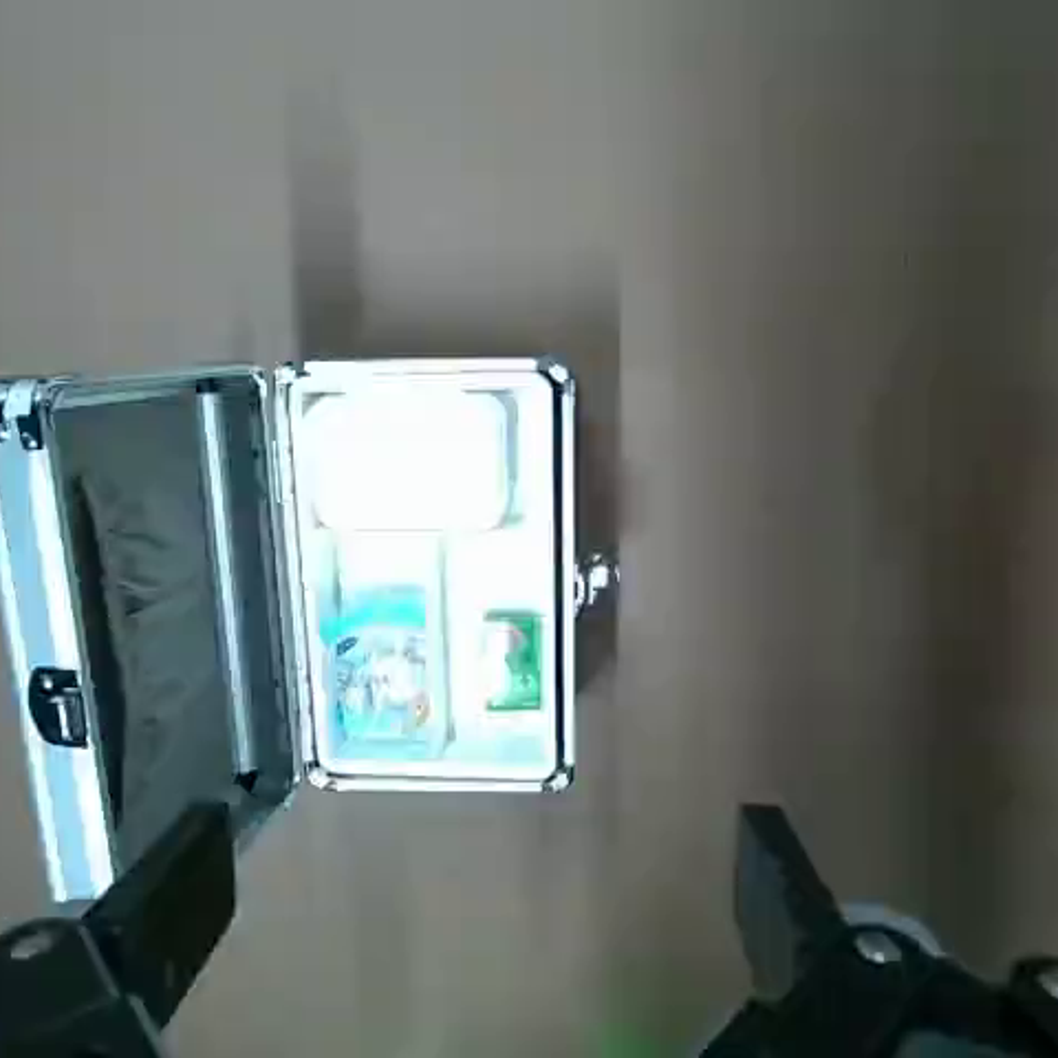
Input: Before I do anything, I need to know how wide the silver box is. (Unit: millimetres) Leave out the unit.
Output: 270
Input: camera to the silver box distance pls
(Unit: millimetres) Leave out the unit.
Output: 495
